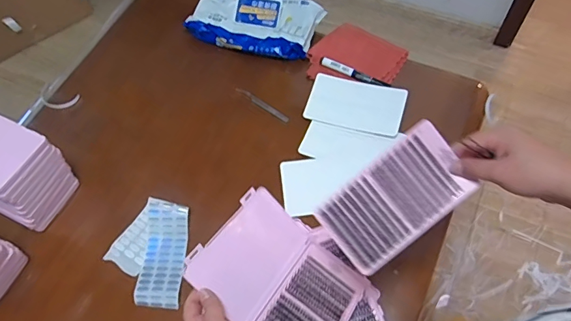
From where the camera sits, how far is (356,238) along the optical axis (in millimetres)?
537

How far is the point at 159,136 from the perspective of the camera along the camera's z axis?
82.4 centimetres

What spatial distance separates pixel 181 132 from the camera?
2.715ft

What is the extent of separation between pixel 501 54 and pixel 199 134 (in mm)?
1574

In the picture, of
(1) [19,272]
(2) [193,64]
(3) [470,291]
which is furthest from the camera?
(3) [470,291]

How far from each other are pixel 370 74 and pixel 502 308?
3.131 feet

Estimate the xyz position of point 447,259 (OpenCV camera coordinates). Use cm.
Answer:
(55.5, 34.1, 154.1)

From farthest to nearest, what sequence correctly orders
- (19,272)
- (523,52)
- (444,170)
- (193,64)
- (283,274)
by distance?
(523,52), (193,64), (19,272), (283,274), (444,170)

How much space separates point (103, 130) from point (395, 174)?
22.45 inches

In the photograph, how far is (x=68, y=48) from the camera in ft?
7.030

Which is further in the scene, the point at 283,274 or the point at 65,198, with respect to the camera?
the point at 65,198

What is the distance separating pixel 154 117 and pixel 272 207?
0.319m

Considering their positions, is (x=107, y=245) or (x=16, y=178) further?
(x=107, y=245)

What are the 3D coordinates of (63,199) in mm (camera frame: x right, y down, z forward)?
(-385, 68, 781)

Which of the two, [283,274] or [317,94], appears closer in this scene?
[283,274]

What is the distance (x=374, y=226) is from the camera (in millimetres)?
534

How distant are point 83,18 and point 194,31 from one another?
144.9 cm

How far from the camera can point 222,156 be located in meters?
0.811

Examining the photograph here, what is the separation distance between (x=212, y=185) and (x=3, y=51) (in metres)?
1.773

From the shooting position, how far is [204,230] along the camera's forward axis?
758mm

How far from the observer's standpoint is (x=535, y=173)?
0.472 meters

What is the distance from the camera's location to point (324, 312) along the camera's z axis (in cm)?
63.4

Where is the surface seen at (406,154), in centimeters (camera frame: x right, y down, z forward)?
(14.3, -0.7, 53.0)
